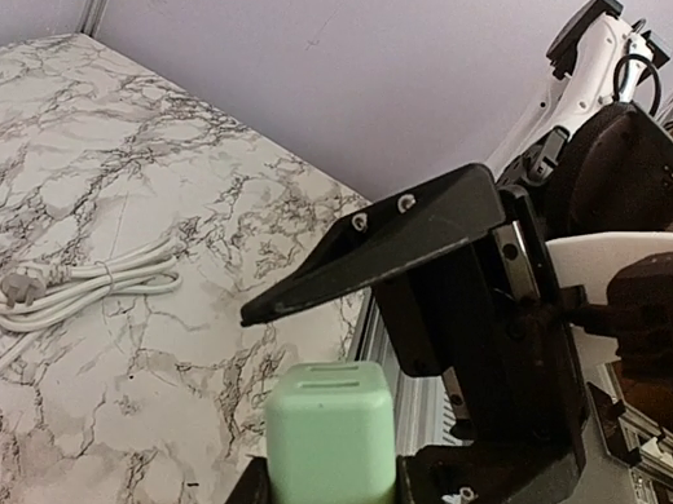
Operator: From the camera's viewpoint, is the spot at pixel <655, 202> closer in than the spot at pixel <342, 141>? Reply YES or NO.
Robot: YES
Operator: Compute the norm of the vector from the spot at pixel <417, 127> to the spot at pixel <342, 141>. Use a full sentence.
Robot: distance from the spot at pixel <417, 127> to the spot at pixel <342, 141> is roughly 13.4 cm
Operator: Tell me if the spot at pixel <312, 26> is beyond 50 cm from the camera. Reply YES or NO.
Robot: YES
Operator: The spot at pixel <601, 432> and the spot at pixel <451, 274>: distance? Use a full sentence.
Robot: The Euclidean distance from the spot at pixel <601, 432> to the spot at pixel <451, 274> measures 61.0 cm.
